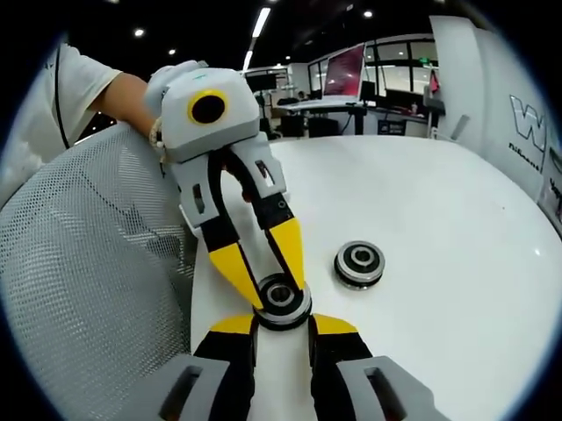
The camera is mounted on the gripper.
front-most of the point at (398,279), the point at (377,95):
the point at (398,279)
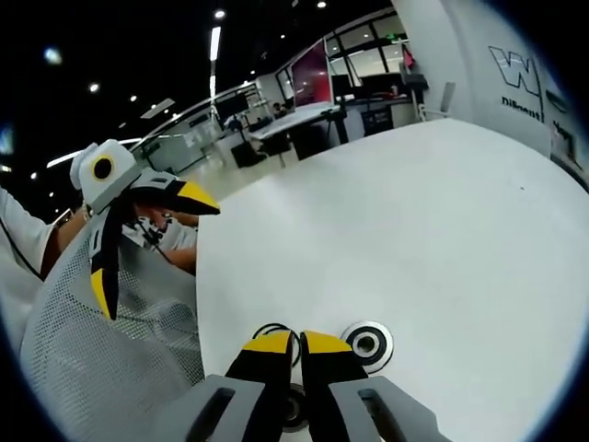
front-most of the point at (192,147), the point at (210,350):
the point at (210,350)
